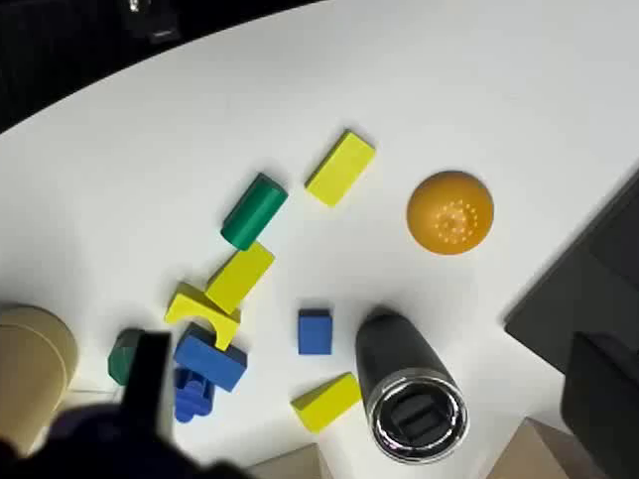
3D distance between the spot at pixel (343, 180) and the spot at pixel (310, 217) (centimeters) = 4.6
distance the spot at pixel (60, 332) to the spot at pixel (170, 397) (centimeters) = 52.8
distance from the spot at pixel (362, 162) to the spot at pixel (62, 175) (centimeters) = 25.1
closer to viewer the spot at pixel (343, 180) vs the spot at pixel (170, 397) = spot at pixel (170, 397)
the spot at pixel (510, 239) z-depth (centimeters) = 64.2
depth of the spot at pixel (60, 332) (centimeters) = 62.2
